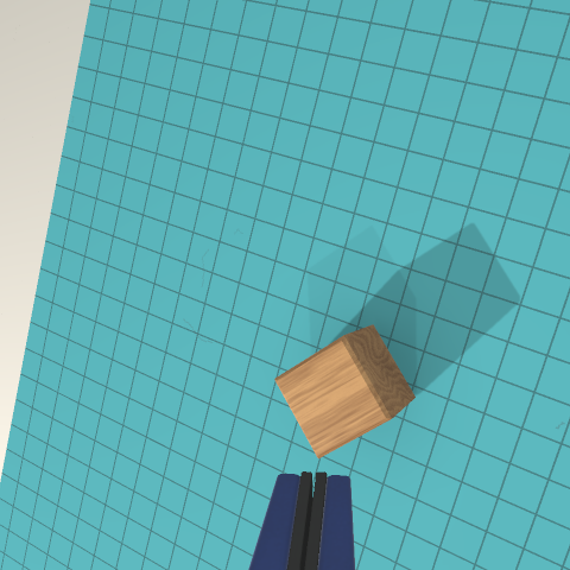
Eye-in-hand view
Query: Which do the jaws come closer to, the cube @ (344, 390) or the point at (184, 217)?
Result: the cube @ (344, 390)
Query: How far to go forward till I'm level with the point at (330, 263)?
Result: 16.1cm
